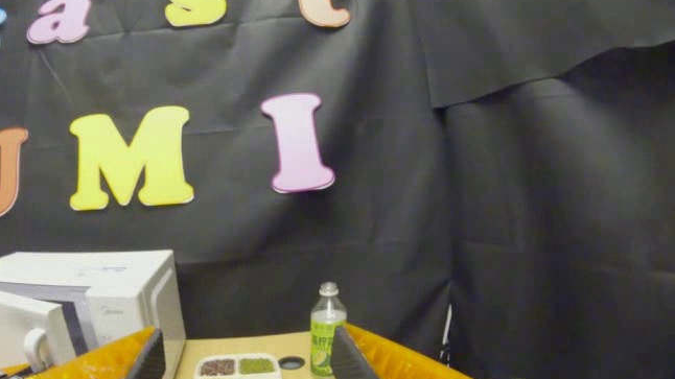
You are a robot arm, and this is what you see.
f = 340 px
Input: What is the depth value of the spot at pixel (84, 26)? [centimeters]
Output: It's about 69.6cm away.
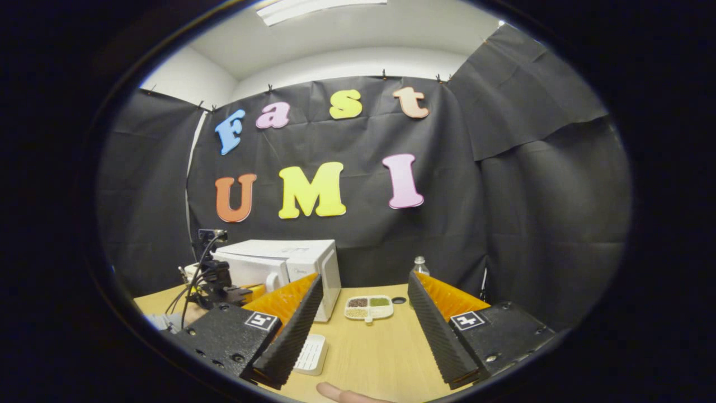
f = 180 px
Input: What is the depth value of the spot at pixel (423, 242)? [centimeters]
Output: It's about 80.2cm away.
